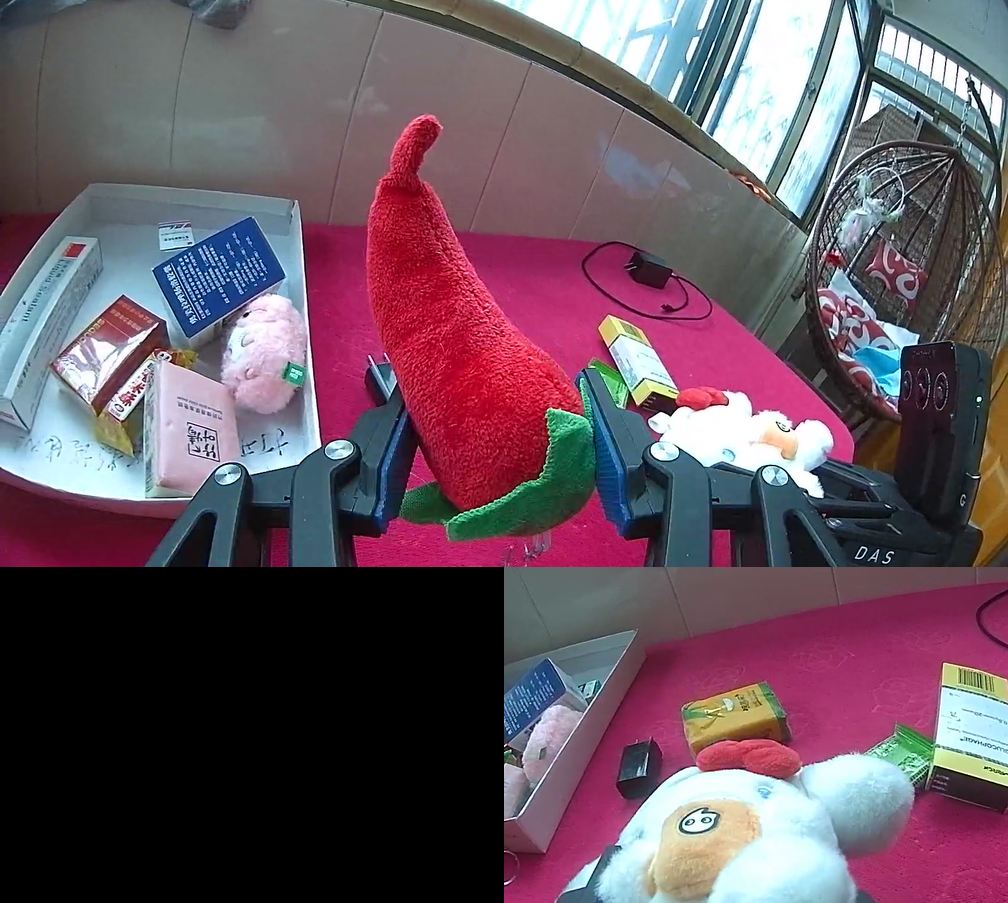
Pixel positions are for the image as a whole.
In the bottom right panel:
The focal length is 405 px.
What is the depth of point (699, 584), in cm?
47.4
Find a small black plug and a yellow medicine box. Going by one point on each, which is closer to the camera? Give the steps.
Small black plug: pixel (640, 767), depth ≈ 30.0 cm
Yellow medicine box: pixel (976, 734), depth ≈ 21.1 cm
Comparison: 21.1 < 30.0
Closer: yellow medicine box
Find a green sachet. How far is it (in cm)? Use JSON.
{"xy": [900, 754], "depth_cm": 24.2}
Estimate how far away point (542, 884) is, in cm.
26.3
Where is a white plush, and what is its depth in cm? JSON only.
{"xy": [733, 895], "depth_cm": 6.7}
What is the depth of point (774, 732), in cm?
29.6
